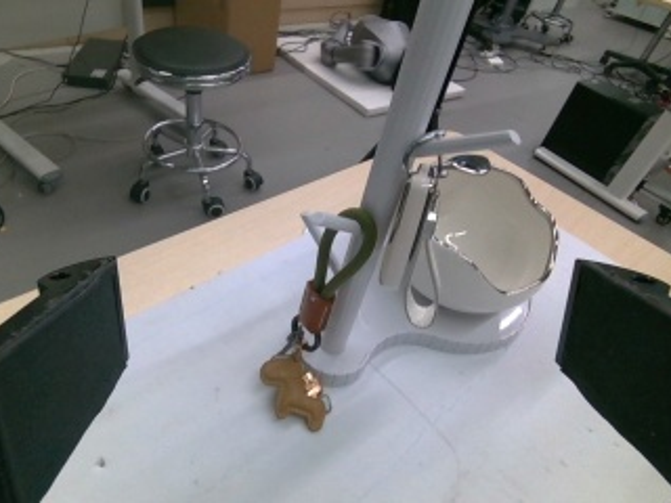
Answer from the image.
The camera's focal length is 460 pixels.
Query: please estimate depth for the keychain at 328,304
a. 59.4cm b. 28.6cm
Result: b
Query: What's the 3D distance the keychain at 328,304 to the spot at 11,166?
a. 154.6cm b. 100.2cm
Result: a
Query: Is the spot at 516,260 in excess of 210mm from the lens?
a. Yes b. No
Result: a
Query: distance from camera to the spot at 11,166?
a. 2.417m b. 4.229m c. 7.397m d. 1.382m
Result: d
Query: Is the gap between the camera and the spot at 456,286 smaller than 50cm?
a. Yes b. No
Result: a
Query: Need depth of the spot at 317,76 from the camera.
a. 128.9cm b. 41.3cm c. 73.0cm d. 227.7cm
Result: d
